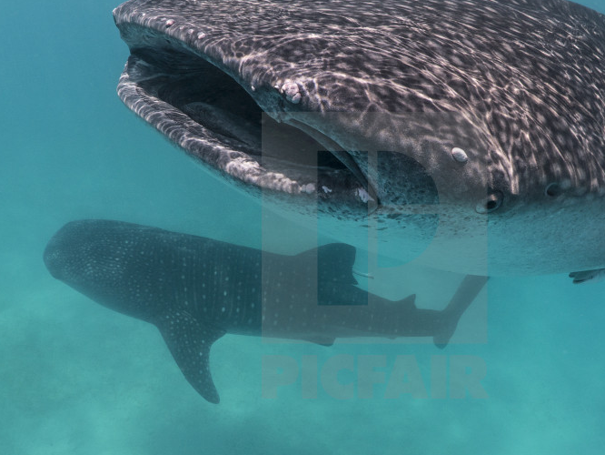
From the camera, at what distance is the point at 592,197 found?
92.1 inches

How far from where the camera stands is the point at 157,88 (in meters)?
2.51

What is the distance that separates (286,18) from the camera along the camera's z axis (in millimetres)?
2202

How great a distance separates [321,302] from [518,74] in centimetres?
573

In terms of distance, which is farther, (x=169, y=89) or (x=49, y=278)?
(x=49, y=278)

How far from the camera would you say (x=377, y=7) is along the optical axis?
8.23ft

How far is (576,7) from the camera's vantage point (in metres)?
3.79

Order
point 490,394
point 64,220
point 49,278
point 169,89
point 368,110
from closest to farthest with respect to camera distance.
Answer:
point 368,110
point 169,89
point 490,394
point 49,278
point 64,220

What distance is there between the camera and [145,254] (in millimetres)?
8247

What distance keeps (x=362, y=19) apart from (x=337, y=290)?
5.29m

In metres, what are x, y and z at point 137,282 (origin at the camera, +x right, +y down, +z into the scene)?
(-2.26, 0.76, 8.09)

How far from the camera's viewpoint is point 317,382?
38.8ft

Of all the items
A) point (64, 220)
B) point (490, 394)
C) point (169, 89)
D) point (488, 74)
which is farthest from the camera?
point (64, 220)

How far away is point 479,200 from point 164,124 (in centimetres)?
120

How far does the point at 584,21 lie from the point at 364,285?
907 cm

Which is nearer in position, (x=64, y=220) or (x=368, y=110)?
(x=368, y=110)

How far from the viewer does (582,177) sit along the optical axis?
7.26ft

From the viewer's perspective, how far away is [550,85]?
2356mm

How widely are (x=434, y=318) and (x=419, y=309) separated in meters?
0.27

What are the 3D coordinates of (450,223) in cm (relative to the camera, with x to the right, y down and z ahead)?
(55, -1, 202)

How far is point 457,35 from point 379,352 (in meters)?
10.9

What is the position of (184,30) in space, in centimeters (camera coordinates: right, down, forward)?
(-43, -73, 211)

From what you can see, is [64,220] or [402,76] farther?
[64,220]
